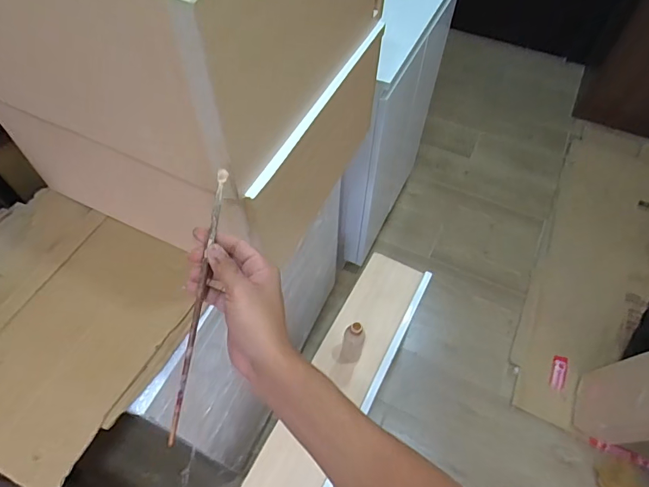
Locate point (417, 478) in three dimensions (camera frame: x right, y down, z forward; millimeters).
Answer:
(81, 205, 380)

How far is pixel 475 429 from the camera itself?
1417 millimetres

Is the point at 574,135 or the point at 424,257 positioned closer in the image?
the point at 424,257

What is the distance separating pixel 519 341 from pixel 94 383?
1408mm

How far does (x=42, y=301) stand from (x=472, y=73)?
2.247 m

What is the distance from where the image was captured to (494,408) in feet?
4.801

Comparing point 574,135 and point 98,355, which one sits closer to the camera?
point 98,355

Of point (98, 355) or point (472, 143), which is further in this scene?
point (472, 143)

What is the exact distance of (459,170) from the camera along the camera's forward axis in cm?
205.0

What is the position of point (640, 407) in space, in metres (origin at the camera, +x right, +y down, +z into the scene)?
(0.962, 0.501, 1.326)

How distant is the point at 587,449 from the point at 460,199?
1.062 meters

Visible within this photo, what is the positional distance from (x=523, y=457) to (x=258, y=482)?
863mm

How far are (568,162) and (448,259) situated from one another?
0.865m

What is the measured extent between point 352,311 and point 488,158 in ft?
4.116

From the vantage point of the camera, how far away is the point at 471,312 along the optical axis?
159.2 cm

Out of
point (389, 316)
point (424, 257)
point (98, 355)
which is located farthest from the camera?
point (424, 257)

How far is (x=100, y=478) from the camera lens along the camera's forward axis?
4.249ft

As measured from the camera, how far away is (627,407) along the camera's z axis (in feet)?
4.430

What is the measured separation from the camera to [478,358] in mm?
1535

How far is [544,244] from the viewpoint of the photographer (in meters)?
1.822

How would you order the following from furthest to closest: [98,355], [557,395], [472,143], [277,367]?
[472,143] > [557,395] > [98,355] > [277,367]

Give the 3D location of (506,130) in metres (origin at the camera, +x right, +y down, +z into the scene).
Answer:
(0.906, -0.562, 2.168)

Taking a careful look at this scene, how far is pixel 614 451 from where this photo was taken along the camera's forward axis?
4.520ft
